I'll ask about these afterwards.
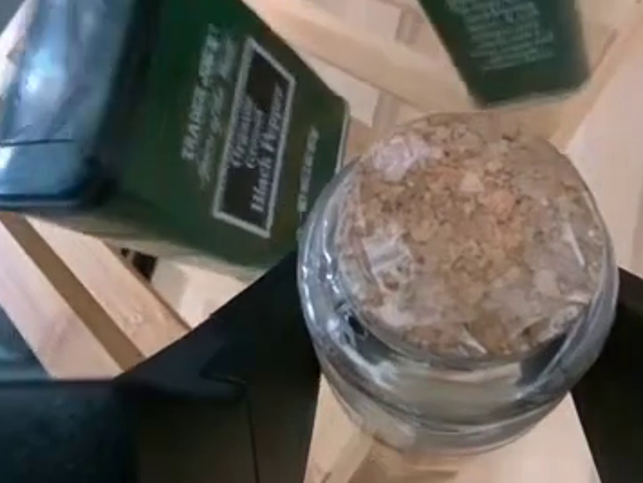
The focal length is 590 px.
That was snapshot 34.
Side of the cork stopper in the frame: right.
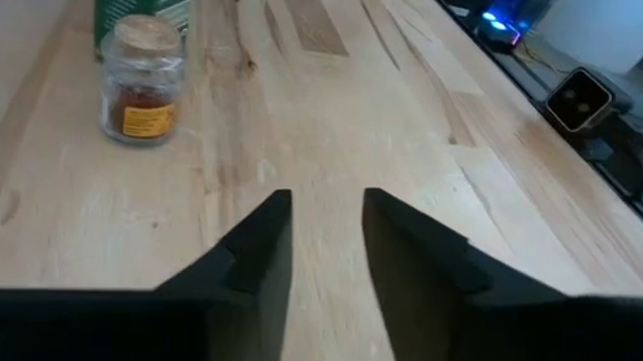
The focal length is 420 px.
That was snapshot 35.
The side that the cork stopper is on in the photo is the left.
